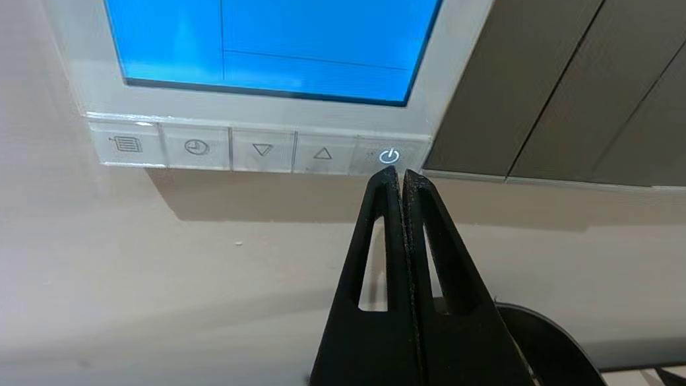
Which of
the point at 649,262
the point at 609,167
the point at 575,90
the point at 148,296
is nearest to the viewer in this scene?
the point at 575,90

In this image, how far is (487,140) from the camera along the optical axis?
4.74 inches

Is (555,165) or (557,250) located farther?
(557,250)

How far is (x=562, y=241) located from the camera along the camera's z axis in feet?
0.64

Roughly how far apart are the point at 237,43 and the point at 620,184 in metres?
0.13

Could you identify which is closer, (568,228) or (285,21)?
(285,21)

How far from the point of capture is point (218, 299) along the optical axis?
7.90 inches

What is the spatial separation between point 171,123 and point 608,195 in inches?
6.56

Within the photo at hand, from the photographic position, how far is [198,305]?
20.3cm

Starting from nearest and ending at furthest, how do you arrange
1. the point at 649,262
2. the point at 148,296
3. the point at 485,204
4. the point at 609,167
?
the point at 609,167 < the point at 485,204 < the point at 148,296 < the point at 649,262

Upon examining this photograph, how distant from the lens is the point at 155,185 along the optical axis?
0.14m

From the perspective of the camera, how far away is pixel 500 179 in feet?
0.44

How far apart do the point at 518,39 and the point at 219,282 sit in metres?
0.15

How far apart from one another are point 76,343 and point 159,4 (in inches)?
7.90

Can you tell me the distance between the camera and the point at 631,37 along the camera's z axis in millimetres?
101

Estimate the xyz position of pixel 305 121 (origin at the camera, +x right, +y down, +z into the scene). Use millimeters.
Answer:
(-9, -18, 107)

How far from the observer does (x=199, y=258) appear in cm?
17.5

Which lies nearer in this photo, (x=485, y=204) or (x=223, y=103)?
(x=223, y=103)

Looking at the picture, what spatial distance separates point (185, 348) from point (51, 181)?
0.436 feet

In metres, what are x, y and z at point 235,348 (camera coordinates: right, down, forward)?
(-0.060, 0.087, 0.241)

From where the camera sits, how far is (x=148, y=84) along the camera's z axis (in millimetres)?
95

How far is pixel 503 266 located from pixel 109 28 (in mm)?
187

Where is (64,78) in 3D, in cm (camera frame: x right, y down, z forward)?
(-7.0, -2.9, 11.1)
